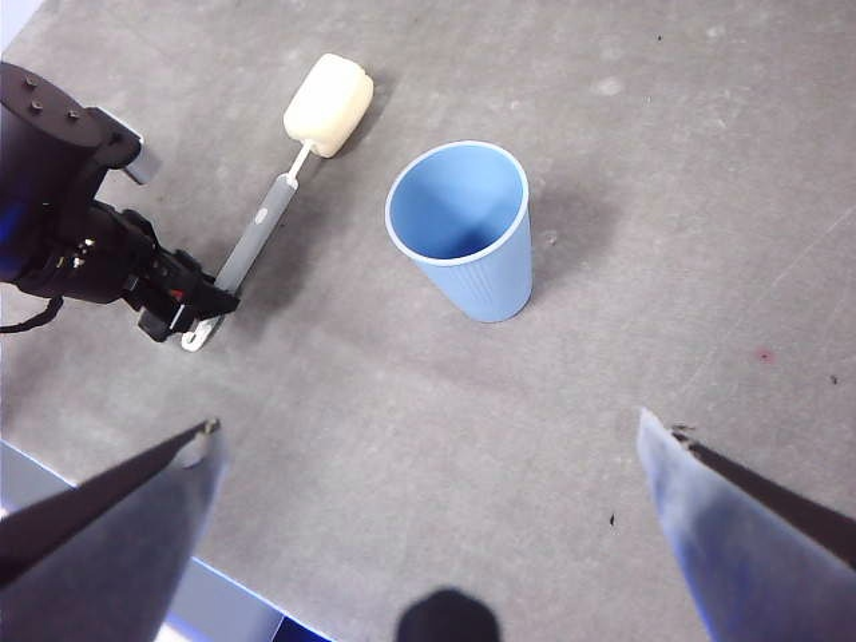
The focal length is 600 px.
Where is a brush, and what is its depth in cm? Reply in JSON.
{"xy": [261, 228], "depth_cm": 50.4}
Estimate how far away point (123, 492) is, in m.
0.093
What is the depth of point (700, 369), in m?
0.371
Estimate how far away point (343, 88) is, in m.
0.496
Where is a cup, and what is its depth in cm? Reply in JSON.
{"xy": [462, 228], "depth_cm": 41.1}
